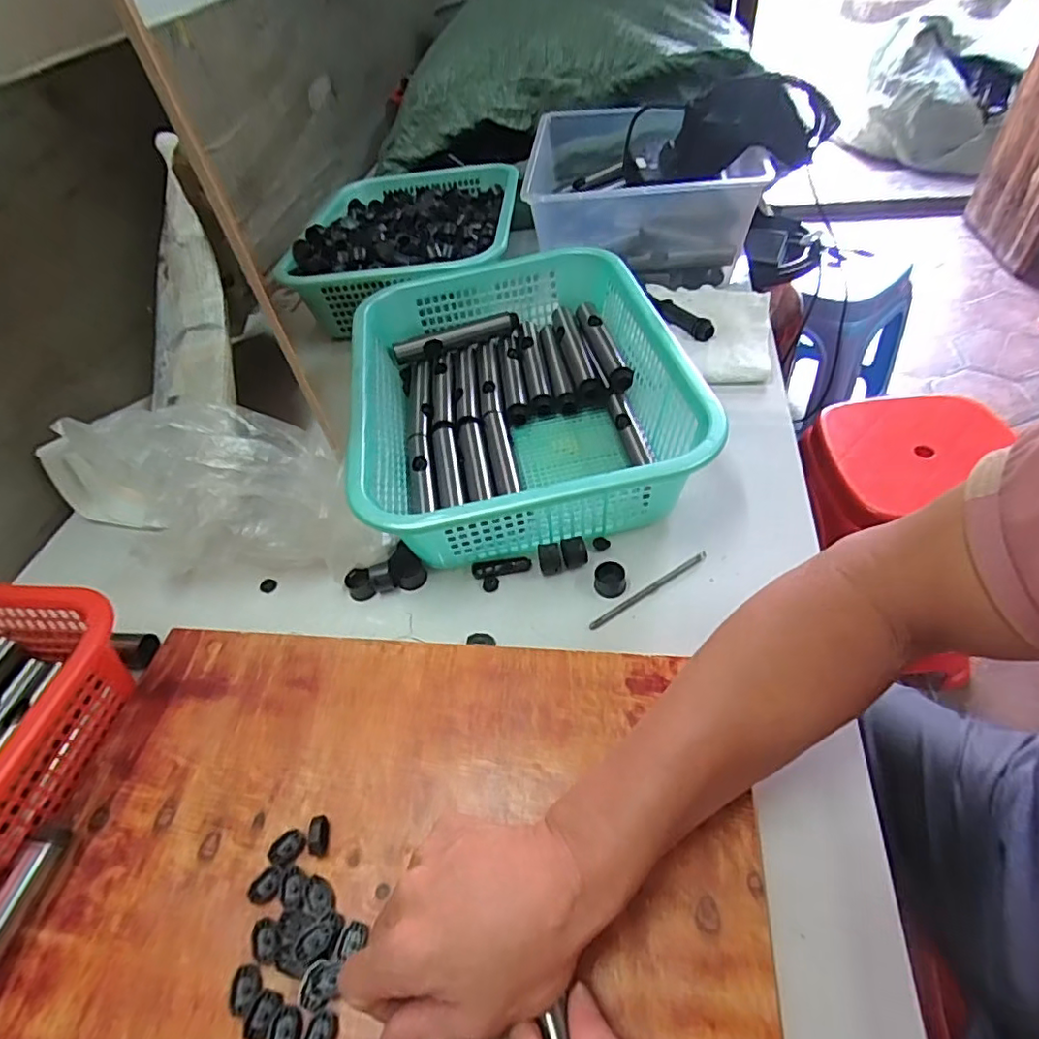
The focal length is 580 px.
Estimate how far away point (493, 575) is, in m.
0.494
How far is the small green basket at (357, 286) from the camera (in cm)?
84.1
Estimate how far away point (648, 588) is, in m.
0.466
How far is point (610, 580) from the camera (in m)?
0.468
